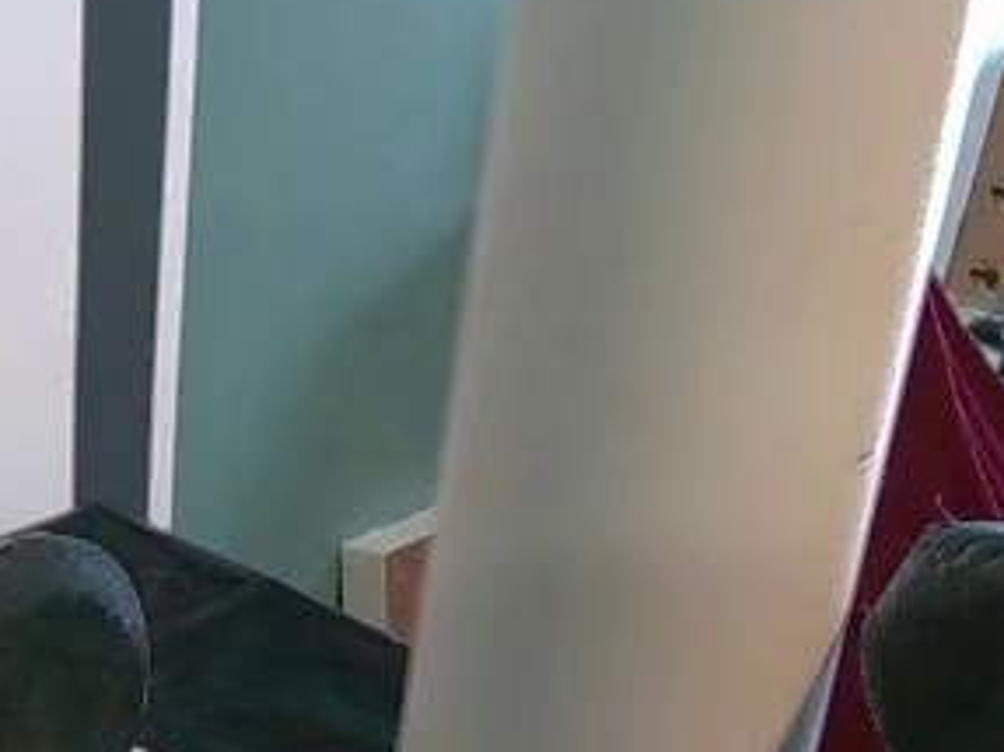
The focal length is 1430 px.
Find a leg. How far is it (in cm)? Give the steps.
Pixel: (659, 571)
Opposite edges: (439, 498), (854, 563)
Size in the image = sqrt((854 - 439)^2 + (563 - 498)^2) = 420 px
Physical size: about 2.7 cm
Depth = focal length * physical size / size in the image = 1430 * 2.7 / 420 = 9.2 cm
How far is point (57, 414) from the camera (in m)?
0.925
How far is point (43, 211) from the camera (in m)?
0.867
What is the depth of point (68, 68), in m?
0.849
